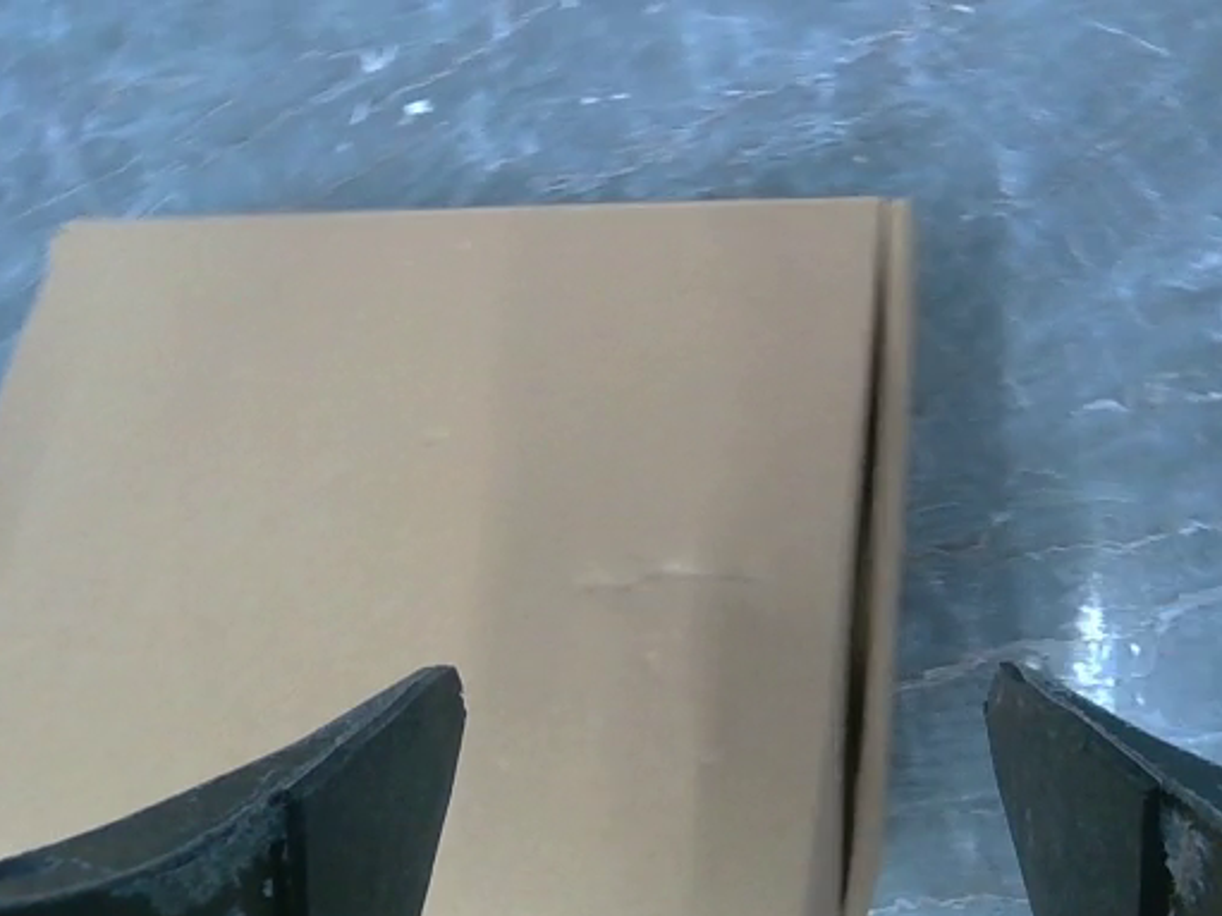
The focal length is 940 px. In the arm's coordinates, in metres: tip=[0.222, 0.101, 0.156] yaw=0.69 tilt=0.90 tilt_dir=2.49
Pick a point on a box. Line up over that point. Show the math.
Box: at (560, 453)
Where the gripper would land: (787, 657)
Gap right in the picture ≈ -0.057 m
Gap up in the picture ≈ 0.047 m
Picture right, in the arm's axes = (cos(yaw), sin(yaw)) = (cos(0.69), sin(0.69)) = (0.771, 0.637)
Picture up, in the arm's axes = (-sin(yaw), cos(yaw)) = (-0.637, 0.771)
Move = gap right · picture right + gap up · picture up = -0.057 · (0.771, 0.637) + 0.047 · (-0.637, 0.771) = (-0.074, 0.000) m
Goal = tip + move = (0.222, 0.101) + (-0.074, 0.000) = (0.148, 0.101) m
Length of the move = √((-0.074)² + 0.000²) = 0.074 m
Lined up before the move (within 0.02 m)? 0.074 ≥ 0.02, so no
